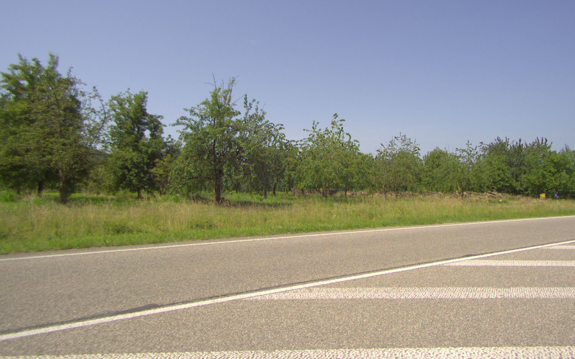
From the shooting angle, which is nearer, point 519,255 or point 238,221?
point 519,255

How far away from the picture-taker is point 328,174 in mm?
21519

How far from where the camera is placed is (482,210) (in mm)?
19639

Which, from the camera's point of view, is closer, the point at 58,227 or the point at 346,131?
the point at 58,227

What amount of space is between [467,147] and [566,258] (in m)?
30.8

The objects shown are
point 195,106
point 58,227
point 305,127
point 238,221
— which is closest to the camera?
point 58,227

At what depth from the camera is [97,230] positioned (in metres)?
9.40

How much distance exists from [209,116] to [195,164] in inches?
169

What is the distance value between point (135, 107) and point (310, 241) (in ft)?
73.0

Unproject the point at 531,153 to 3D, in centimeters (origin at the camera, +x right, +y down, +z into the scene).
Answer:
(3547, -357, 4751)

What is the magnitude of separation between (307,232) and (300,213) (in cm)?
358

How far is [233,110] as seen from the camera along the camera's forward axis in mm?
17908

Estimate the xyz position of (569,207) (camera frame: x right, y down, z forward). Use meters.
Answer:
(19.20, 1.86, 22.24)

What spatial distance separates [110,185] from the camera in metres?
24.5

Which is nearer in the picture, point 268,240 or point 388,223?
point 268,240

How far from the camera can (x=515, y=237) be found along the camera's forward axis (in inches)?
389

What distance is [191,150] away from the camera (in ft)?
53.9

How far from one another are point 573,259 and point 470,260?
2.38 metres

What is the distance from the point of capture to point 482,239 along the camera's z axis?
30.1 feet

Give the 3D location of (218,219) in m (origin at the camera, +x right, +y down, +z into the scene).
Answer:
(-2.56, 1.41, 11.93)

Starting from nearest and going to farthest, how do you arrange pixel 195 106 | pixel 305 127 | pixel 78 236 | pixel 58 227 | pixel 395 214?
pixel 78 236 < pixel 58 227 < pixel 395 214 < pixel 195 106 < pixel 305 127

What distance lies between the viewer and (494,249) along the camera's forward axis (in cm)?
778

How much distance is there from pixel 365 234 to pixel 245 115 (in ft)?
40.9
